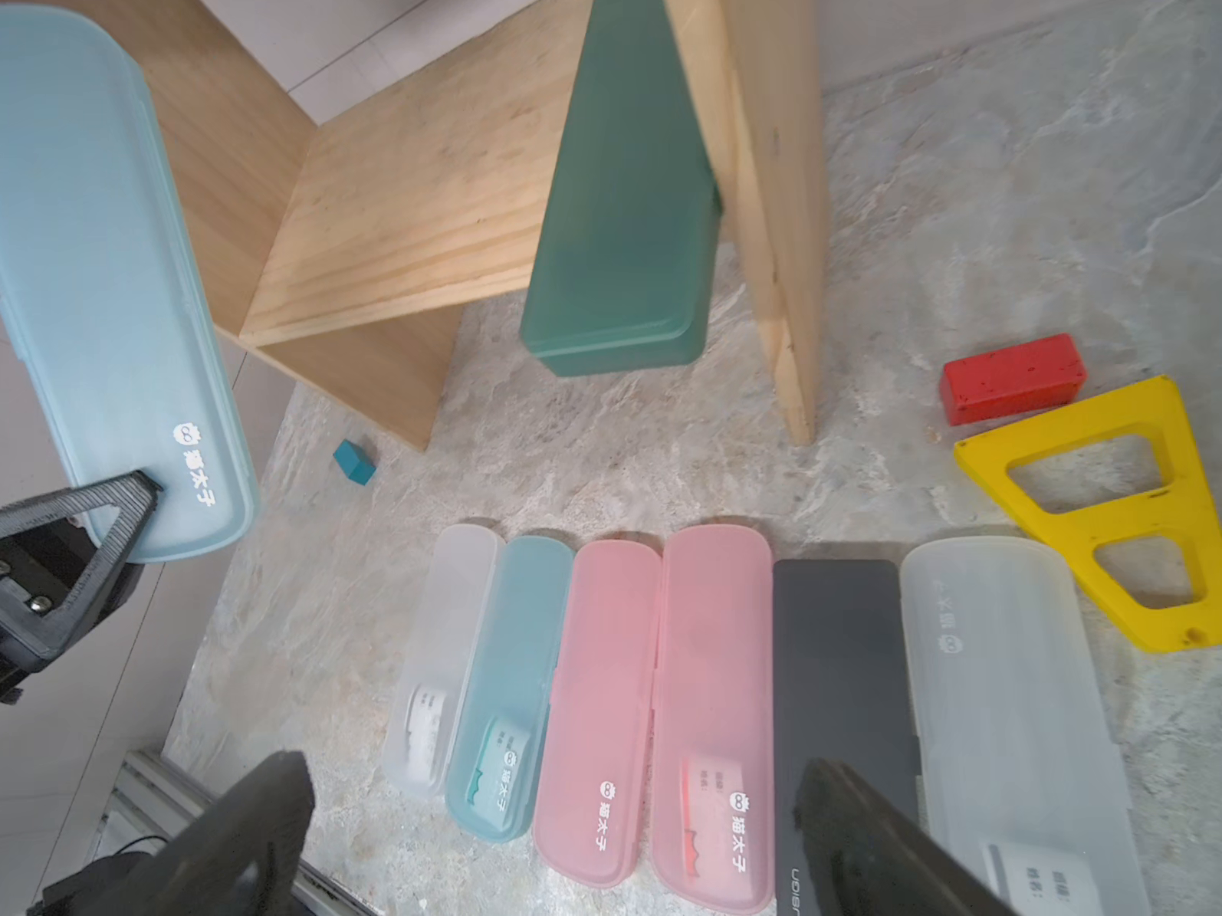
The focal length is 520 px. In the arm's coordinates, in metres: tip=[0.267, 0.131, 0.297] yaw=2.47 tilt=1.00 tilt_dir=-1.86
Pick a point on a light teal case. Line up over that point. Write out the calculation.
Light teal case: pixel (76, 260)
Spot straight below the gripper: (782, 756)
Gap right in the picture ≈ -0.216 m
Gap up in the picture ≈ 0.187 m
Picture right, in the arm's axes = (cos(yaw), sin(yaw)) = (cos(2.47), sin(2.47)) = (-0.783, 0.622)
Picture up, in the arm's axes = (-sin(yaw), cos(yaw)) = (-0.622, -0.783)
Move = gap right · picture right + gap up · picture up = -0.216 · (-0.783, 0.622) + 0.187 · (-0.622, -0.783) = (0.053, -0.281) m
Goal = tip + move = (0.267, 0.131) + (0.053, -0.281) = (0.320, -0.150) m
Length of the move = √(0.053² + (-0.281)²) = 0.286 m
Lined up to begin with (within 0.02 m)? 0.286 ≥ 0.02, so no
